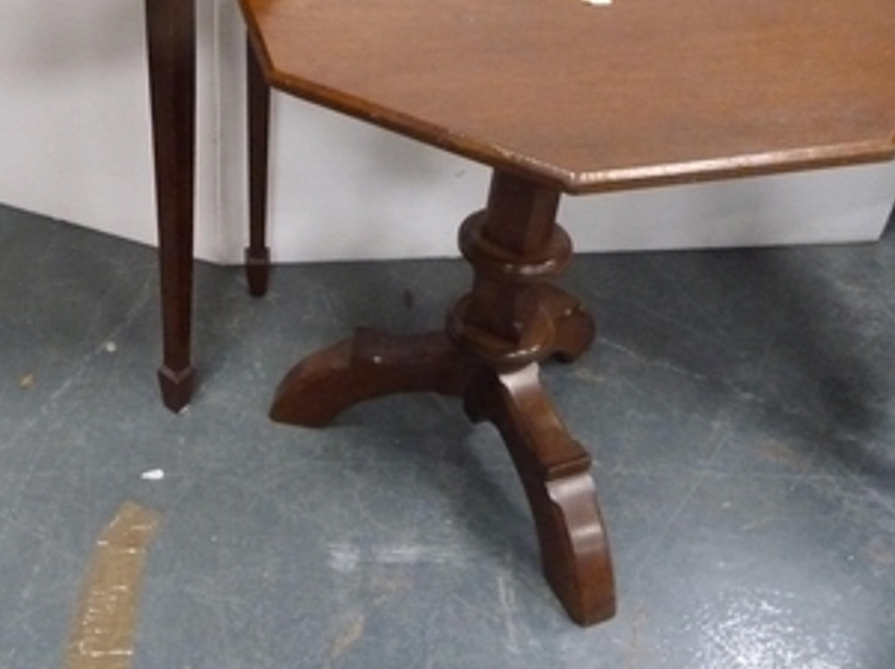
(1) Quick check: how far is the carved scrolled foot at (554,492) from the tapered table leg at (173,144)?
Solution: about 1.9 ft
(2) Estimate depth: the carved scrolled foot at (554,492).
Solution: about 5.5 ft
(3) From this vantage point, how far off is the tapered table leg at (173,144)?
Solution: about 5.4 ft
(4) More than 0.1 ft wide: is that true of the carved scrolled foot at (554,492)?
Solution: yes
